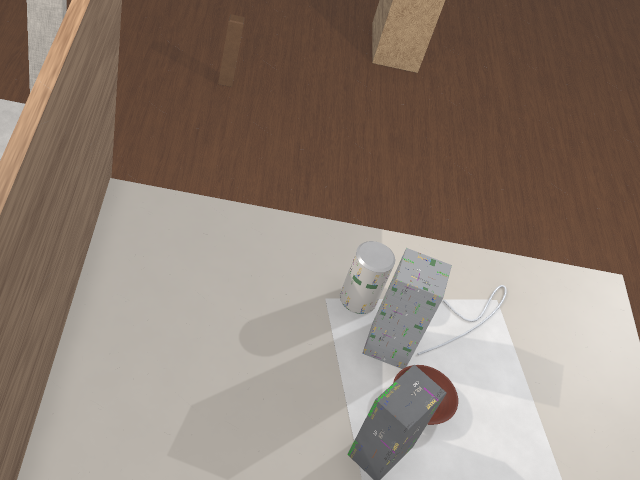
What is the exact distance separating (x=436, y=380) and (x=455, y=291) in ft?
0.72

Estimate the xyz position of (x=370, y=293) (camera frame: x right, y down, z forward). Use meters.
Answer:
(0.083, 0.088, 1.409)

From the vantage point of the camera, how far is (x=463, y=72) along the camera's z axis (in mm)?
3399

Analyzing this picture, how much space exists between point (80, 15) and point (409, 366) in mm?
730

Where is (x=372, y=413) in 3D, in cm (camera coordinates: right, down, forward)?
(7.2, 23.9, 117.7)

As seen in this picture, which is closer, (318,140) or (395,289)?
(395,289)

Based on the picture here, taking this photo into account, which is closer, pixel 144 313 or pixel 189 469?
pixel 189 469

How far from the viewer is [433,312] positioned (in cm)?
128.3

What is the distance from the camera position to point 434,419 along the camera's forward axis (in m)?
1.34

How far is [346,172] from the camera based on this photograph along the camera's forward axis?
285.3cm

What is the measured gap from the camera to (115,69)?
4.421ft

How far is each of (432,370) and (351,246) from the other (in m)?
0.30

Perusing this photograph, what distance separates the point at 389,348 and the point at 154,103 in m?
1.76

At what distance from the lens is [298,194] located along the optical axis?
2733 mm

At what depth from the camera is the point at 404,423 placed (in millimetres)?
1141

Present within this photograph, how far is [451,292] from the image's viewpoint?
5.040 feet

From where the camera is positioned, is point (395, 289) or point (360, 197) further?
point (360, 197)
